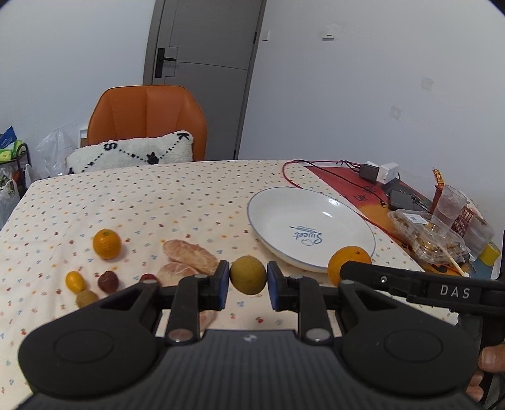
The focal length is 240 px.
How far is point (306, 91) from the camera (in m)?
1.256
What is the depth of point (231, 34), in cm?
149.5
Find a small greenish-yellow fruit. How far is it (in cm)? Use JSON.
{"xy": [248, 273], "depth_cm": 13.8}
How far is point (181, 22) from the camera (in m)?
1.272
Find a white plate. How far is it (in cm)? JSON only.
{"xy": [304, 225], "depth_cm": 39.1}
